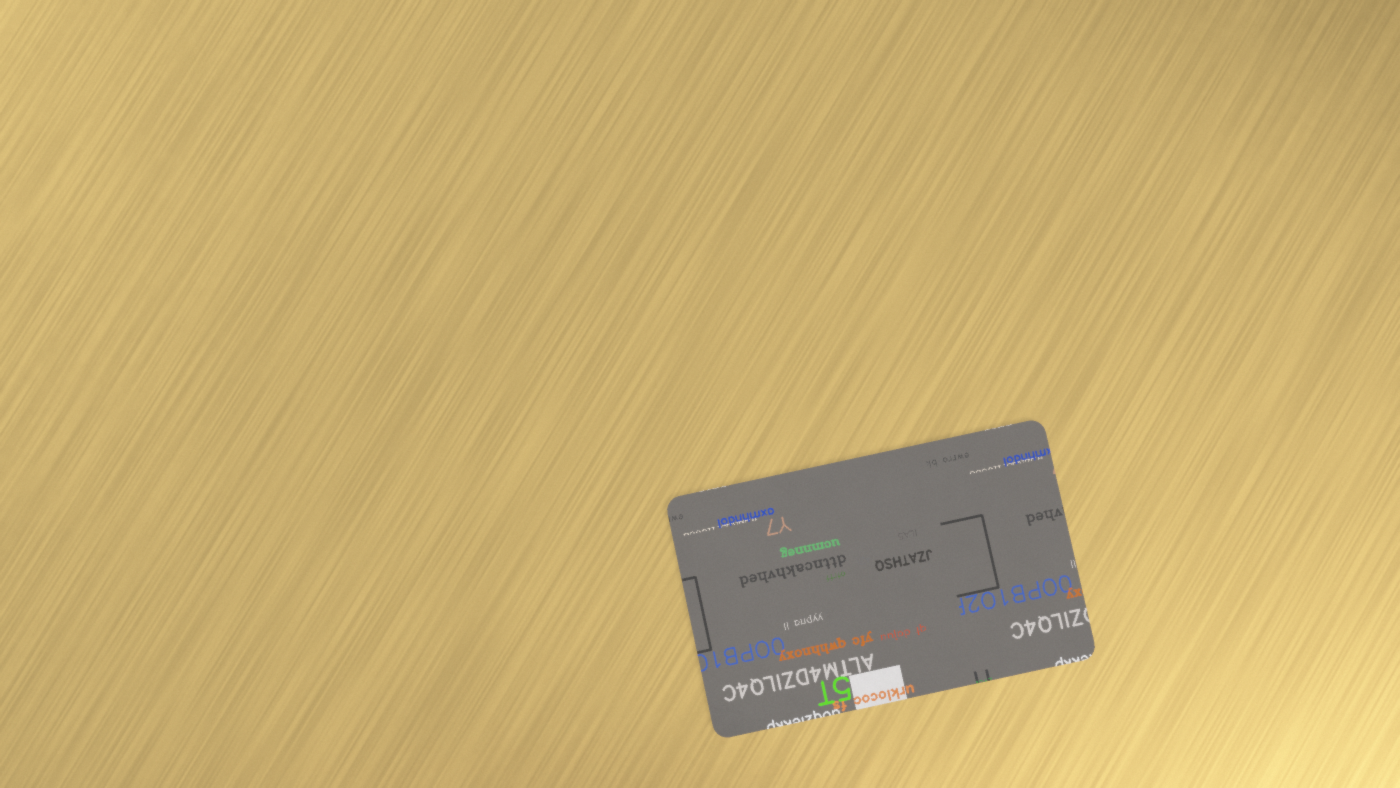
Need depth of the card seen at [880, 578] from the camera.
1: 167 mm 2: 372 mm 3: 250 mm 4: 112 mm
2
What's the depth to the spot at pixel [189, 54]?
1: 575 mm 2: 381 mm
2
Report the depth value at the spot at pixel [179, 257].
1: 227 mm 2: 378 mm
2
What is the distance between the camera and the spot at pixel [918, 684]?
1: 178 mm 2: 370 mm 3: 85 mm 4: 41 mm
2
